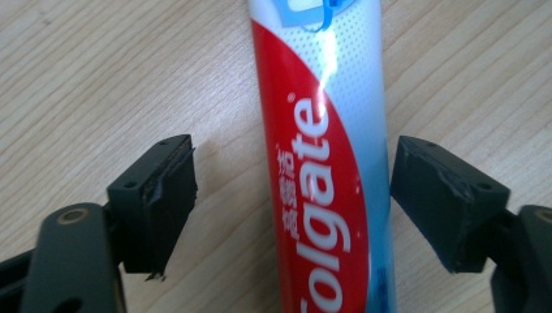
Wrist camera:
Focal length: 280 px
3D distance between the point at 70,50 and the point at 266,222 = 0.103 m
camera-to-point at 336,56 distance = 0.081 m
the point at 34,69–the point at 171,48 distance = 0.055 m
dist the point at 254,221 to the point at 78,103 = 0.084 m
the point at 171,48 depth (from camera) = 0.111 m
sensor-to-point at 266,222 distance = 0.116 m
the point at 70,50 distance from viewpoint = 0.110 m
